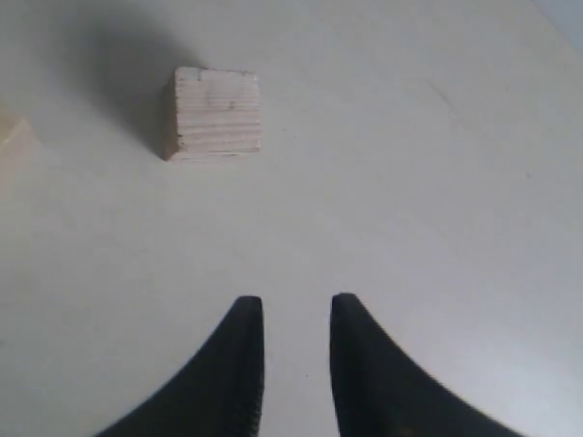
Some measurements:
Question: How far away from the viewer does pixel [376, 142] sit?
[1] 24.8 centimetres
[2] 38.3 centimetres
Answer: [2]

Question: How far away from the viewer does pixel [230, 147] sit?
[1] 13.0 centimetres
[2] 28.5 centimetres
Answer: [2]

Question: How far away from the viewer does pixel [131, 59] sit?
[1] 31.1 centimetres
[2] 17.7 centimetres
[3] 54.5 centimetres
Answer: [1]

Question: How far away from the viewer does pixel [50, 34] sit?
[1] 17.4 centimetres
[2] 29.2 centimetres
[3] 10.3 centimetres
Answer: [2]

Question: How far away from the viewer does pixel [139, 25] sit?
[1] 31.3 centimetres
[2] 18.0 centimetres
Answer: [1]

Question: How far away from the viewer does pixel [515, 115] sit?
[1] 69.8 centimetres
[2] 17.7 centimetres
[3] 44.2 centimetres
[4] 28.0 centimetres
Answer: [3]

